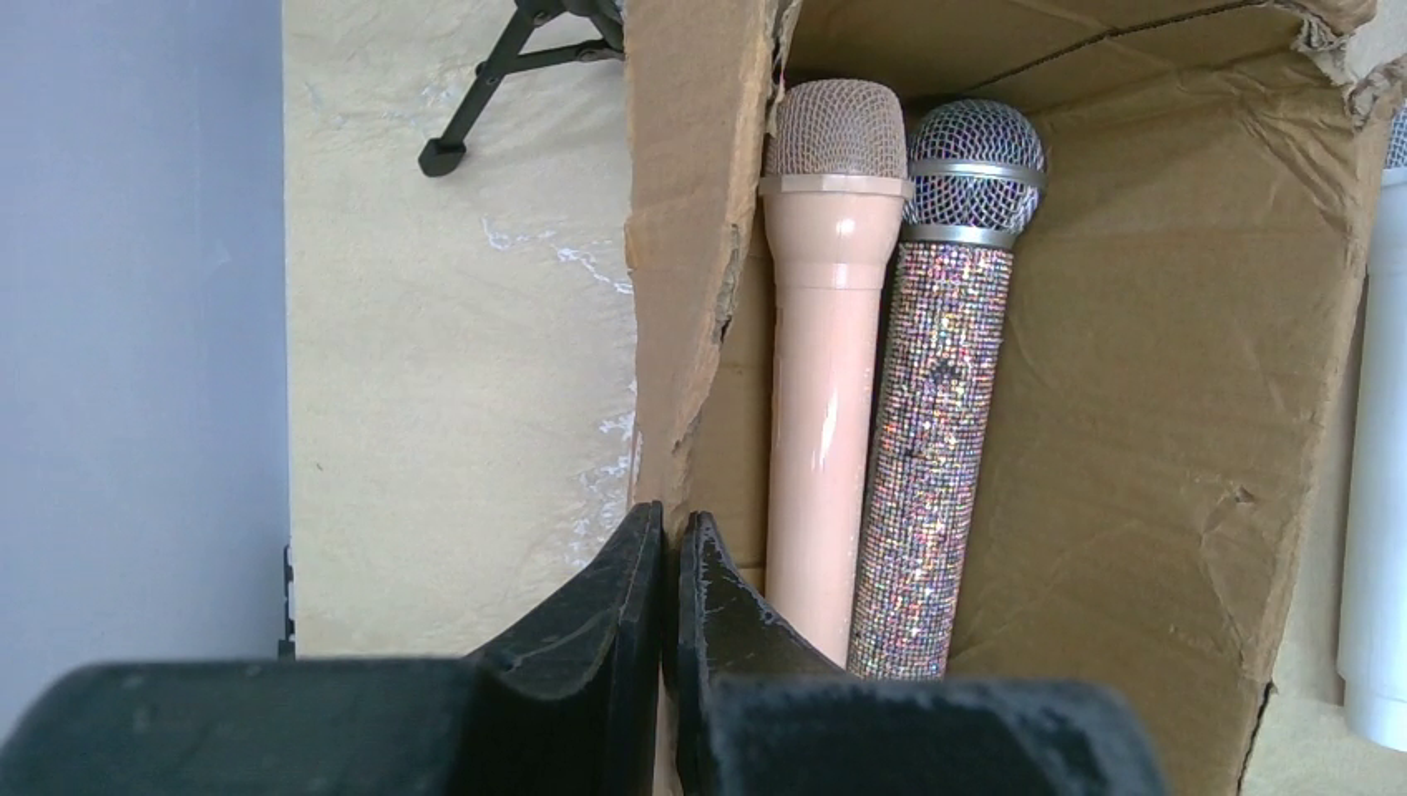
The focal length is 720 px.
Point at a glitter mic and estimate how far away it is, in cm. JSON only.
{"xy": [974, 150], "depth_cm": 23.3}
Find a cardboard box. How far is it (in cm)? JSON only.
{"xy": [1208, 108], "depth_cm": 21.0}
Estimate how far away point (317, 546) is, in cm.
35.7
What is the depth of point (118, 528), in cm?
30.7
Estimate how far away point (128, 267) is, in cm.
30.1
